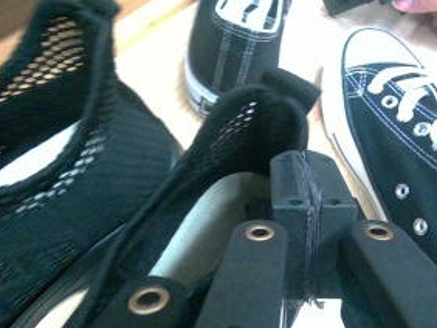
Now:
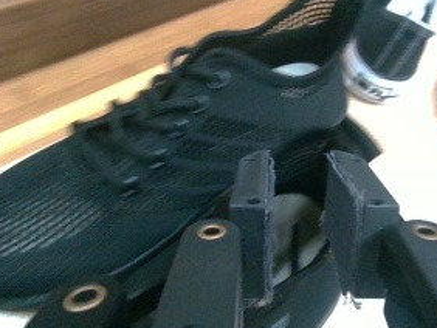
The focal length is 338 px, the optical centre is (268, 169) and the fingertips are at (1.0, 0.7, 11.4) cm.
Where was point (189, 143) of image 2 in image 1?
out of view
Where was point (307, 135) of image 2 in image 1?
[93, 236]
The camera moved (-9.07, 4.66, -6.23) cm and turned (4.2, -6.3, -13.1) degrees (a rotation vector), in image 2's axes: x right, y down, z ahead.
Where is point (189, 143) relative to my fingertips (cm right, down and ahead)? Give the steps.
Same point in image 1: out of view, so can't triangulate
Estimated depth ≈ 17.5 cm
Right of the camera = (x - centre x) · depth / focal length = (189 - 268) · 17.5 / 338 = -4.1 cm
Down from the camera = (y - centre y) · depth / focal length = (143 - 169) · 17.5 / 338 = -1.3 cm
Offset = (right, down, depth) - fingertips = (-4.1, -1.3, 17.5) - (1.0, 0.7, 11.4) = (-5.1, -2.0, 6.1) cm
Would the fingertips close on that exact spot? no
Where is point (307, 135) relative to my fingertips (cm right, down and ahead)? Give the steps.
Same point in image 1: (93, 236)
Lens distortion: small
Corrected for the turn = (93, 236) rotated by (-4.2, 6.3, 13.1) degrees = (123, 222)
Disparity in x = 123 - 307 = -184 px
Pixels from centre = 123 - 268 = -145 px
Depth = (focal length · move right - pixels from centre · move ahead) / disparity = (338 · (-9.07) - (-145) · (-6.23)) / (-184) = (-3065.66 - 903.35) / (-184) = -3969.01 / (-184) = 21.6 cm
Right of the camera = (x - centre x) · depth / focal length = (307 - 268) · 21.6 / 338 = 2.5 cm
Down from the camera = (y - centre y) · depth / focal length = (135 - 169) · 21.6 / 338 = -2.2 cm
Offset = (right, down, depth) - fingertips = (2.5, -2.2, 21.6) - (1.0, 0.7, 11.4) = (1.5, -2.9, 10.2) cm
Would the fingertips close on that exact spot? no
